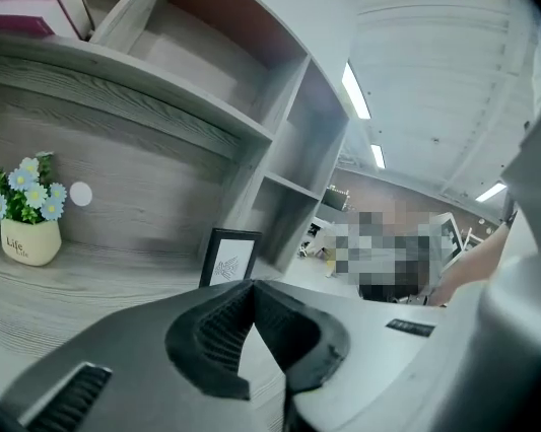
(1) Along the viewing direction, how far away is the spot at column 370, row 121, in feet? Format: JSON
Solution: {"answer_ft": 8.2}
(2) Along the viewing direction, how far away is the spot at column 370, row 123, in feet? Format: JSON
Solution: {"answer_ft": 8.4}
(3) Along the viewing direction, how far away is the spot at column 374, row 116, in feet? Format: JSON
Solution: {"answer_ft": 7.5}
